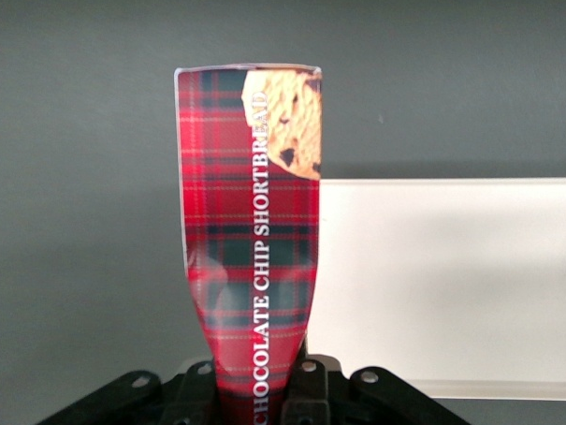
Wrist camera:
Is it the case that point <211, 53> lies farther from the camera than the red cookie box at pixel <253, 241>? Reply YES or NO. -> YES
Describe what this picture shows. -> A black gripper holds a red tartan package of chocolate chip shortbread over a grey surface, with a plain white rectangular object to the right.
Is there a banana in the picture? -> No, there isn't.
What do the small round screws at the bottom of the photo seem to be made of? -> Metal
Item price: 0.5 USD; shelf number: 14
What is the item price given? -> The item price is 0.5 USD.
